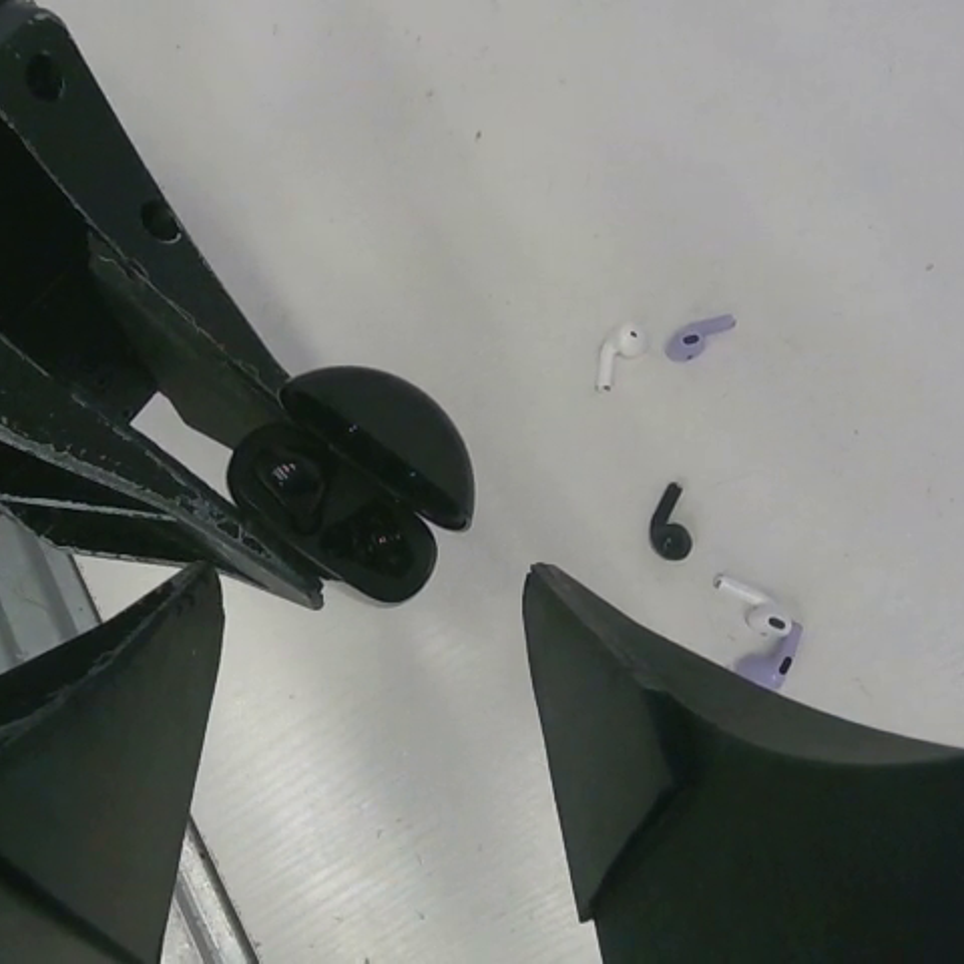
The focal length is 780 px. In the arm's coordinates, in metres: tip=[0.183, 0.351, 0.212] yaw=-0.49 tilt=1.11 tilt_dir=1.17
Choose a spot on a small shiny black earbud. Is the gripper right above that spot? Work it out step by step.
Small shiny black earbud: at (669, 537)
Going straight down, the gripper lands at: (385, 587)
Error right in the picture ≈ 0.090 m
Error up in the picture ≈ 0.035 m
Picture right, in the arm's axes = (cos(yaw), sin(yaw)) = (cos(-0.49), sin(-0.49)) = (0.882, -0.471)
Picture up, in the arm's axes = (-sin(yaw), cos(yaw)) = (0.471, 0.882)
Move = error right * picture right + error up * picture up = 0.090 * (0.882, -0.471) + 0.035 * (0.471, 0.882) = (0.096, -0.012) m
New position = tip + move = (0.183, 0.351) + (0.096, -0.012) = (0.279, 0.339) m
Length of the move = sqrt(0.096^2 + (-0.012)^2) = 0.097 m
Lined up (within 0.02 m)? 0.097 >= 0.02, so no
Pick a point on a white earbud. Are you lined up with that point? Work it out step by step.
White earbud: at (768, 621)
Going straight down, the gripper lands at: (385, 587)
Error right in the picture ≈ 0.124 m
Error up in the picture ≈ 0.001 m
Picture right, in the arm's axes = (cos(yaw), sin(yaw)) = (cos(-0.49), sin(-0.49)) = (0.882, -0.471)
Picture up, in the arm's axes = (-sin(yaw), cos(yaw)) = (0.471, 0.882)
Move = error right * picture right + error up * picture up = 0.124 * (0.882, -0.471) + 0.001 * (0.471, 0.882) = (0.110, -0.058) m
New position = tip + move = (0.183, 0.351) + (0.110, -0.058) = (0.293, 0.293) m
Length of the move = sqrt(0.110^2 + (-0.058)^2) = 0.124 m
Lined up (within 0.02 m)? 0.124 >= 0.02, so no
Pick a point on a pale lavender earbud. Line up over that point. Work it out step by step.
Pale lavender earbud: at (687, 342)
Going straight down, the gripper lands at: (385, 587)
Error right in the picture ≈ 0.103 m
Error up in the picture ≈ 0.119 m
Picture right, in the arm's axes = (cos(yaw), sin(yaw)) = (cos(-0.49), sin(-0.49)) = (0.882, -0.471)
Picture up, in the arm's axes = (-sin(yaw), cos(yaw)) = (0.471, 0.882)
Move = error right * picture right + error up * picture up = 0.103 * (0.882, -0.471) + 0.119 * (0.471, 0.882) = (0.147, 0.056) m
New position = tip + move = (0.183, 0.351) + (0.147, 0.056) = (0.330, 0.407) m
Length of the move = sqrt(0.147^2 + 0.056^2) = 0.157 m
Lined up to begin with (within 0.02 m)? 0.157 >= 0.02, so no
